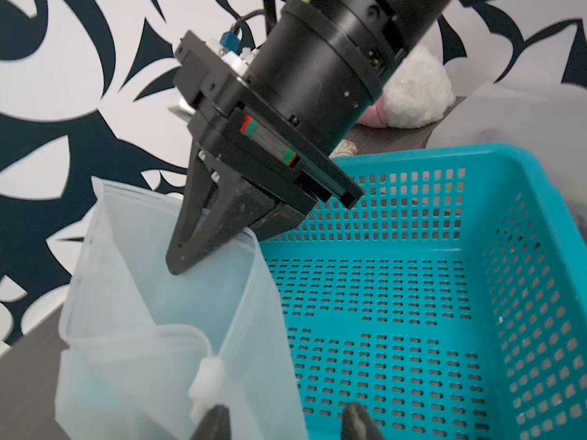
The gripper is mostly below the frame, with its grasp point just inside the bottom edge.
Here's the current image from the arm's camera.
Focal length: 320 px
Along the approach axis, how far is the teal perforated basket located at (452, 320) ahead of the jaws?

17.9 centimeters

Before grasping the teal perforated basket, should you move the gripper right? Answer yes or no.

Yes

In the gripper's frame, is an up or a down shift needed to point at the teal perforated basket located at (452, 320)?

Down

